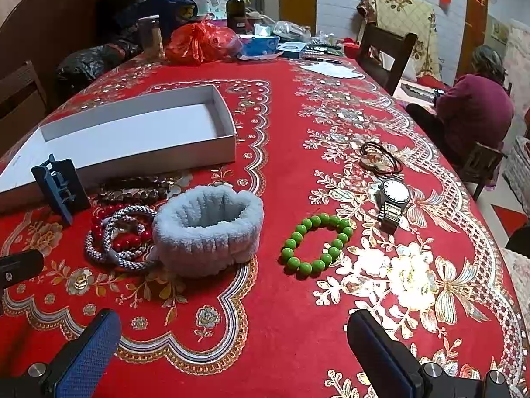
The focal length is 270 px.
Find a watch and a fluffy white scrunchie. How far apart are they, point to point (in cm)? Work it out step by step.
Watch: pixel (393, 192), depth ≈ 23.5 cm
Fluffy white scrunchie: pixel (206, 229), depth ≈ 16.9 cm
Gap across the image ≈ 18.6 cm
Depth gap = 23.5 - 16.9 = 6.6 cm
Total distance = sqrt(gap across the image^2 + depth gap^2) = sqrt(18.6^2 + 6.6^2) = 19.7 cm
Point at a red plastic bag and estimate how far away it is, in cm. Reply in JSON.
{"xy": [201, 42], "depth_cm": 65.1}
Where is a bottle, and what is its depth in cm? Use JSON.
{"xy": [235, 6], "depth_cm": 75.8}
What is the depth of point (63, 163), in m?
0.218
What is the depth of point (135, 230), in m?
0.234
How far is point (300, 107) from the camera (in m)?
0.408
